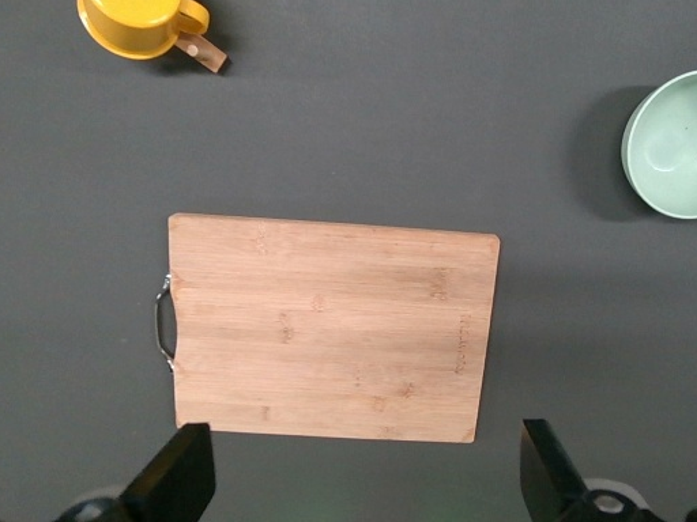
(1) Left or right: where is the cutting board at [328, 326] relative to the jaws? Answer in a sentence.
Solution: To line up with the cutting board at [328, 326], the gripper must shift left.
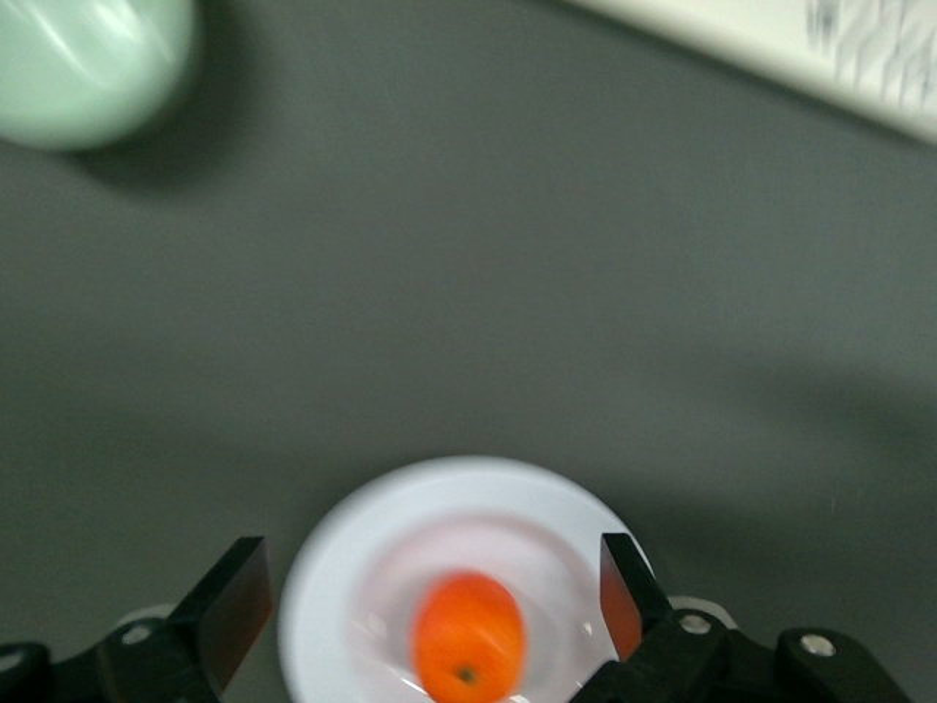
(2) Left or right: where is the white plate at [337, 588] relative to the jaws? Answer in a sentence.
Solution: To line up with the white plate at [337, 588], the gripper must shift left.
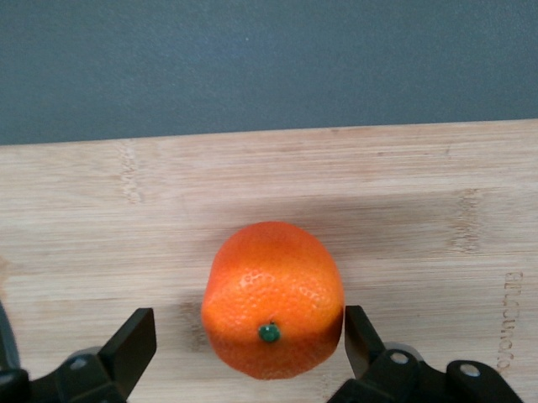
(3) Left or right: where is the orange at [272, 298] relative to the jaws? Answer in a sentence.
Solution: To line up with the orange at [272, 298], the gripper must shift right.
